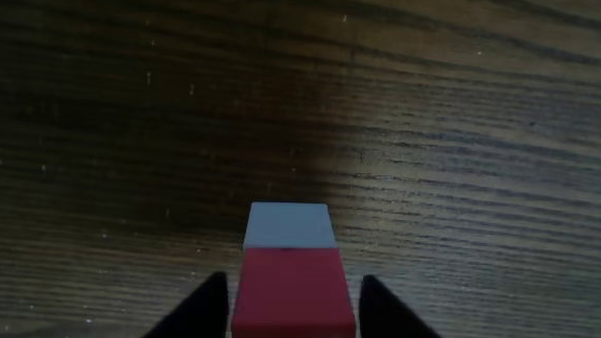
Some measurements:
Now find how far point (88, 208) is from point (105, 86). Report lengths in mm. 43 millimetres.
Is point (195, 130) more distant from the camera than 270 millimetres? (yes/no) No.
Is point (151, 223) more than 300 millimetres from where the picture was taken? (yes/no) No.
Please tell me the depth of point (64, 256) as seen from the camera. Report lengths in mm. 120 millimetres.
